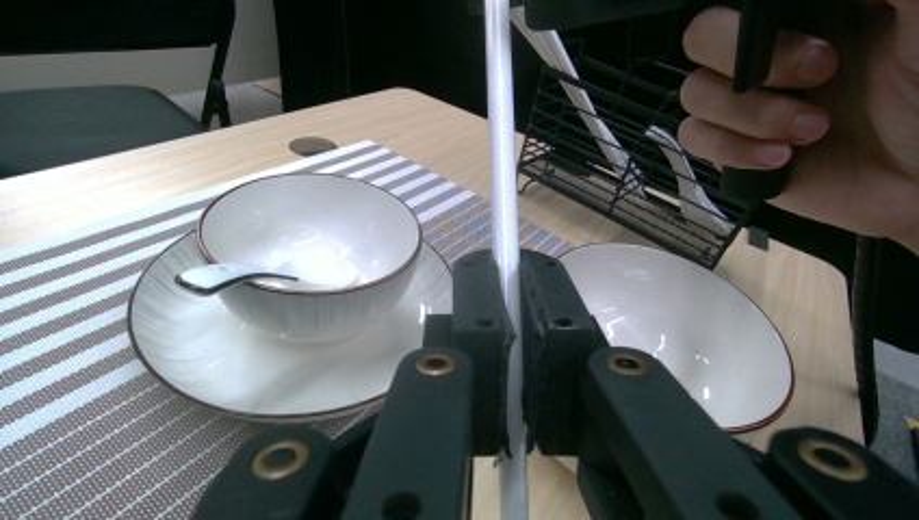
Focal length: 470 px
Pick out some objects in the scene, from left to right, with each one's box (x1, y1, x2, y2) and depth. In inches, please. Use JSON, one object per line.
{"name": "black chair", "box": [0, 0, 236, 180], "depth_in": 32.9}
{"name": "striped placemat", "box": [0, 141, 492, 518], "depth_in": 8.6}
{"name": "white plate", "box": [128, 234, 453, 420], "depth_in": 10.1}
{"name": "white spoon", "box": [176, 258, 360, 297], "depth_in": 10.9}
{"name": "white bowl", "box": [197, 173, 423, 342], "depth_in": 11.8}
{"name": "white plate", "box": [559, 245, 793, 433], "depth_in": 9.2}
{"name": "white spoon", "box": [646, 126, 733, 236], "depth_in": 15.3}

